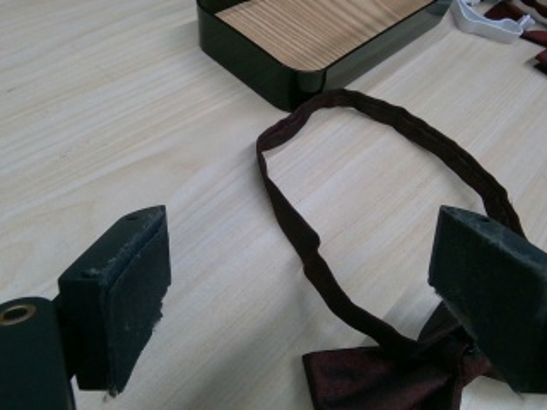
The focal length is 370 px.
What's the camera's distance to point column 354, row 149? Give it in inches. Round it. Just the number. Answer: 8
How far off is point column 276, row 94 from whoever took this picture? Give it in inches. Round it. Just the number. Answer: 9
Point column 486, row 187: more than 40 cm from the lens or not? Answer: No.
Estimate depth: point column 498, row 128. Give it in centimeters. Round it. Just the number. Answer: 24
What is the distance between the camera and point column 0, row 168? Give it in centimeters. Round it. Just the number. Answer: 17
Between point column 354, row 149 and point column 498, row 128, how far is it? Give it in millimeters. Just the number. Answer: 107
